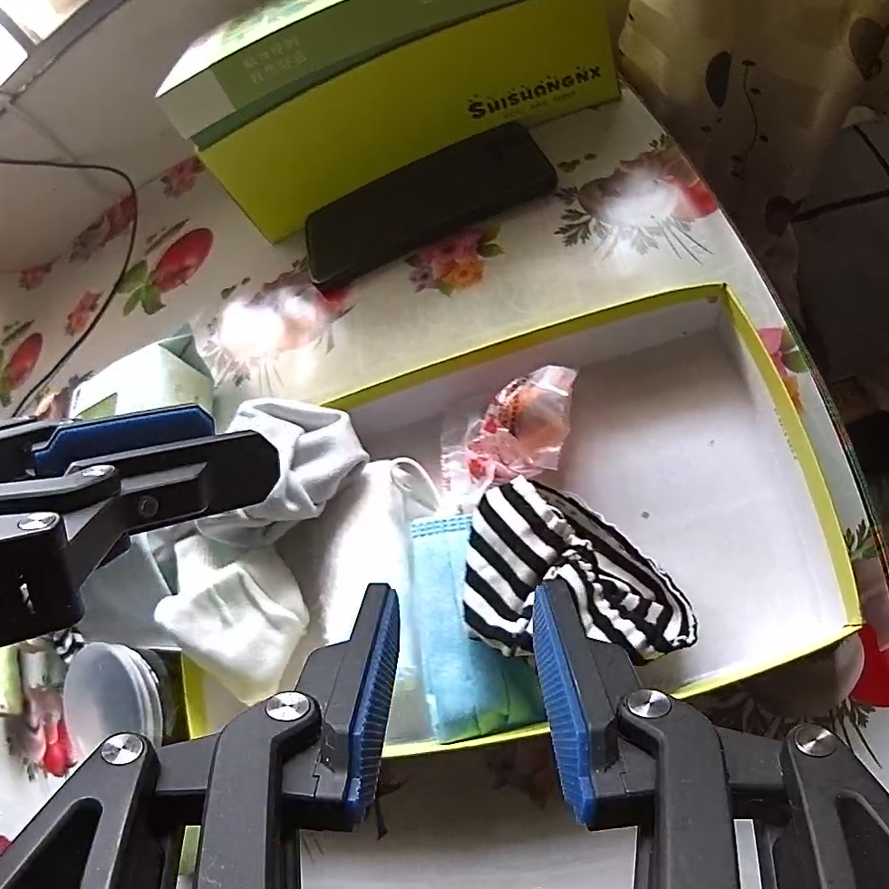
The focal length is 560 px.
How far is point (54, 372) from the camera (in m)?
0.422
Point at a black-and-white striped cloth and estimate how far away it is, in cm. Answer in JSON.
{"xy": [530, 532], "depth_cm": 19.2}
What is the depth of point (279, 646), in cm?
22.2
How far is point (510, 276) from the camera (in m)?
0.291
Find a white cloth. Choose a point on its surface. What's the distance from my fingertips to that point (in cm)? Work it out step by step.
Where the fingertips would meet: pixel (466, 608), depth ≈ 12.9 cm
White cloth: pixel (318, 449), depth ≈ 23.3 cm
Ahead = object depth - fingertip depth = 23.3 - 12.9 = 10.4 cm
Right of the fingertips ≈ -6.2 cm
Down from the fingertips ≈ -3.8 cm
Distance = √(ahead² + right² + down²) = √(10.4² + (-6.2)² + (-3.8)²) = 12.7 cm
